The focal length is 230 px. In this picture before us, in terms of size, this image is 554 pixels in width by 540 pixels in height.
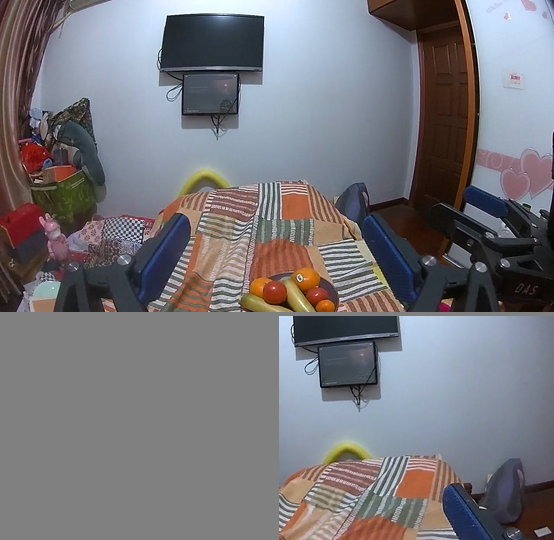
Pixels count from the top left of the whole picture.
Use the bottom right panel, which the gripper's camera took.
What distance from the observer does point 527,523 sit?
1.424 m

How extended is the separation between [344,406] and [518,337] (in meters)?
1.444

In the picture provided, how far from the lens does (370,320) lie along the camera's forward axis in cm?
135.4

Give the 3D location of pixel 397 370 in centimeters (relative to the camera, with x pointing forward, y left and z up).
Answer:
(150.0, 12.3, 38.7)

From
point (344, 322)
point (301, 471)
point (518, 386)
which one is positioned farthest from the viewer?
point (518, 386)

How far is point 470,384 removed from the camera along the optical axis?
1.582 m

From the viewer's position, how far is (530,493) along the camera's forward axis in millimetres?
1828

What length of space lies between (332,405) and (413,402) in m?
0.566

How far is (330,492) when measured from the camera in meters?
0.702

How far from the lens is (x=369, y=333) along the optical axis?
136.9 cm

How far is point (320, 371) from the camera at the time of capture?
136.1 cm

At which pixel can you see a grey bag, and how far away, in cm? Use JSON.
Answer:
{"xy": [506, 492], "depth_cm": 146.5}

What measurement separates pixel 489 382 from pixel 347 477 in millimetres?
1243

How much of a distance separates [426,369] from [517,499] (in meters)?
1.109

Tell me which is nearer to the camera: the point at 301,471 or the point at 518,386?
the point at 301,471

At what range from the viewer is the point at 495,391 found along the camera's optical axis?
5.300ft

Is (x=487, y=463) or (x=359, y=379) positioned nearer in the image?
(x=359, y=379)

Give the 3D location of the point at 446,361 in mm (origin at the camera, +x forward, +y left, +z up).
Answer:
(1530, -227, 450)
